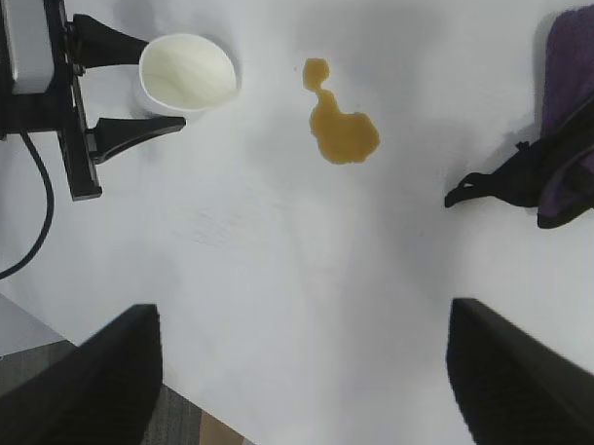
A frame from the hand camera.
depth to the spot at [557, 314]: 29 cm
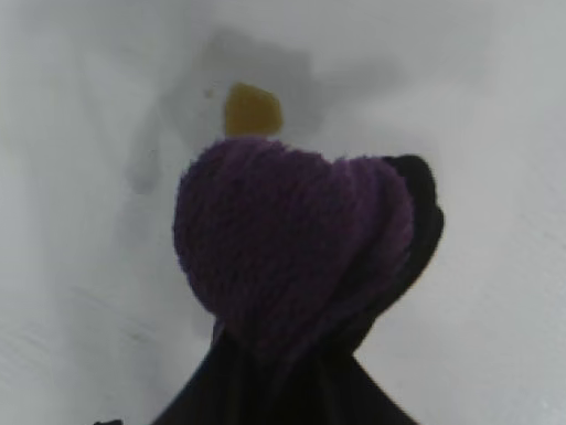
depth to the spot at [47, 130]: 25 cm
